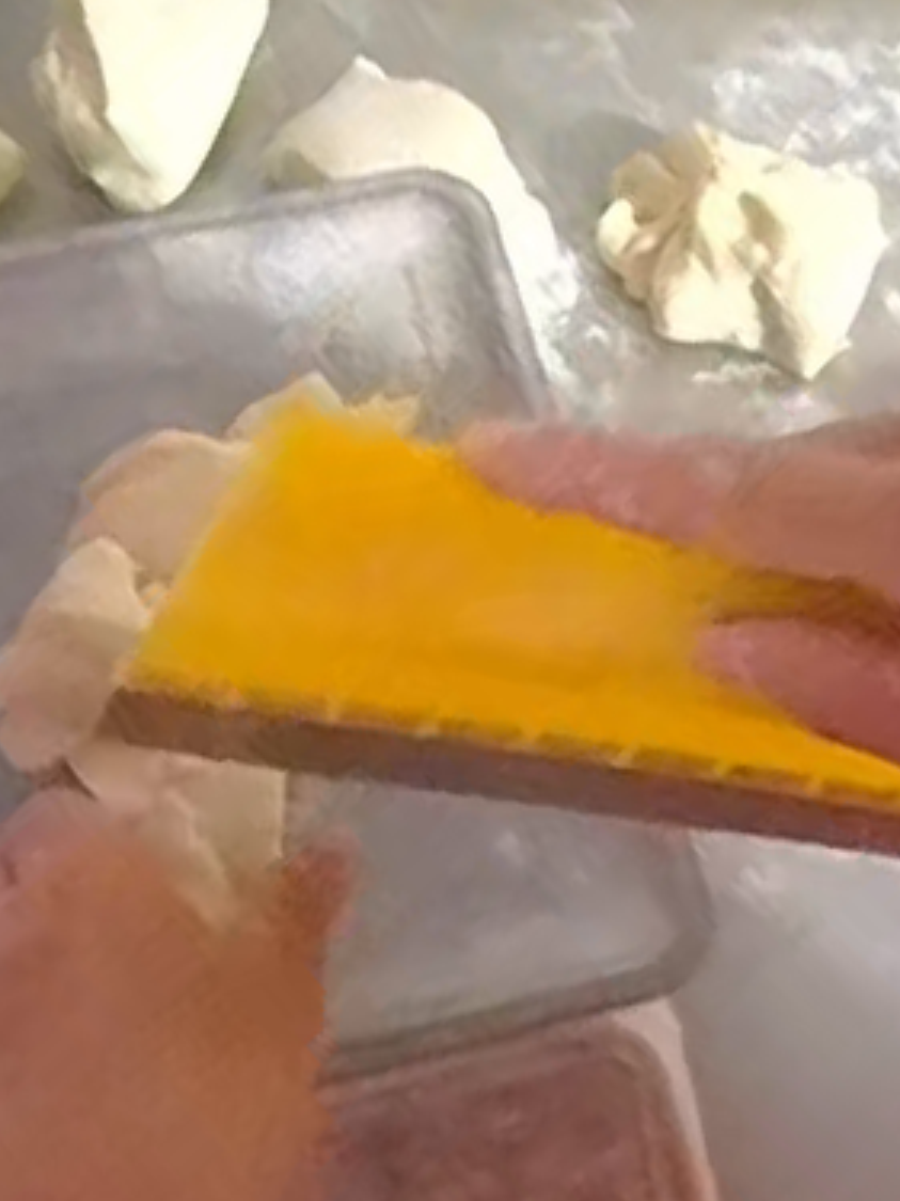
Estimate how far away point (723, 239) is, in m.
0.607
